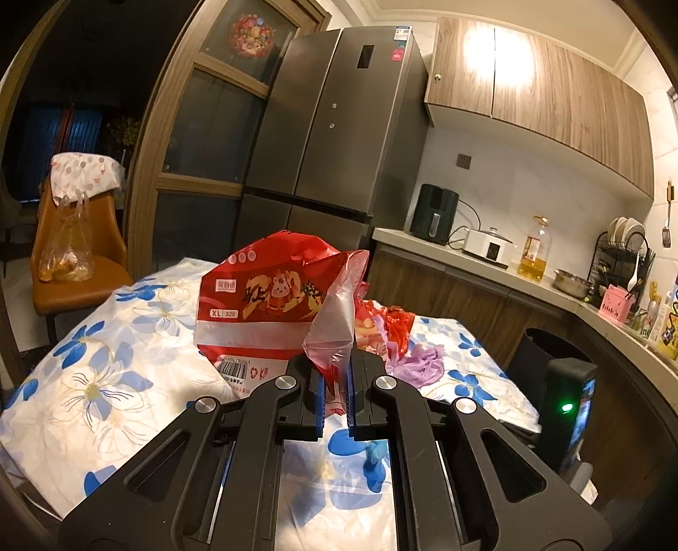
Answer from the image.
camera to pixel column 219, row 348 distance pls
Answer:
About 0.147 meters.
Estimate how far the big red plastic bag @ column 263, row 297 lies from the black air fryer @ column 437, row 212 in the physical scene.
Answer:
About 1.273 meters.
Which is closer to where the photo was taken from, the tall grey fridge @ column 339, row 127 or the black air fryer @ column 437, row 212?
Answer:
The tall grey fridge.
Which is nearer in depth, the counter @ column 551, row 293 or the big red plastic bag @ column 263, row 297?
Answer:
The big red plastic bag.
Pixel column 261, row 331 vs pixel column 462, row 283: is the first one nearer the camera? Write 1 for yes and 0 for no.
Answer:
1
